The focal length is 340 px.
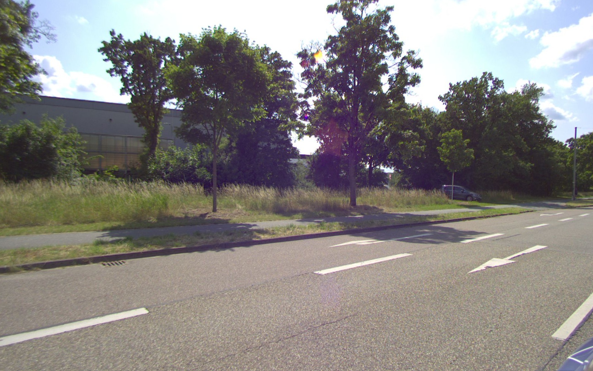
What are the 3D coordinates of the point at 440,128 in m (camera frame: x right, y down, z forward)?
(18.48, -6.94, 43.17)

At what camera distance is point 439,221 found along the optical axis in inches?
631

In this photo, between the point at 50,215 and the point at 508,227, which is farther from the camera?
the point at 508,227

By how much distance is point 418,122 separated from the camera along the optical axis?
3772cm

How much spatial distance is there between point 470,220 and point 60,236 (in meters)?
17.4

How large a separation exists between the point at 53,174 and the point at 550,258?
1161 inches

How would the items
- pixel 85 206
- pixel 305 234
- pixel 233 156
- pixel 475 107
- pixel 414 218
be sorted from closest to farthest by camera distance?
pixel 305 234 → pixel 85 206 → pixel 414 218 → pixel 233 156 → pixel 475 107

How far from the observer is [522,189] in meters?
49.5

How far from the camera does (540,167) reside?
4949cm

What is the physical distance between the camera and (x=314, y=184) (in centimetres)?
3365

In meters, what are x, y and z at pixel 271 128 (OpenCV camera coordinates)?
(-2.19, -4.80, 29.89)

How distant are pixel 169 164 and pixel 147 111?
14.4ft

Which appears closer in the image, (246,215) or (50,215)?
(50,215)

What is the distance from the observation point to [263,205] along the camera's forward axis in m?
16.2

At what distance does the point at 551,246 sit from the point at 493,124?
38764 mm

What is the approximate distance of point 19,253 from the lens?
22.9 ft

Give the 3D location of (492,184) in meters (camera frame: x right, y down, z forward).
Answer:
(24.84, -0.15, 42.45)

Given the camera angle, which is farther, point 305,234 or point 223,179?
point 223,179

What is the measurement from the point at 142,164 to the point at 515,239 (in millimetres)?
24949

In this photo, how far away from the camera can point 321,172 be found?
38.7m

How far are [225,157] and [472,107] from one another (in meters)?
30.5

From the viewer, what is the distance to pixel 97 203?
1255cm

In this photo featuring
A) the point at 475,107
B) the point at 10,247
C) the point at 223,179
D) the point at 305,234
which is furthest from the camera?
the point at 475,107
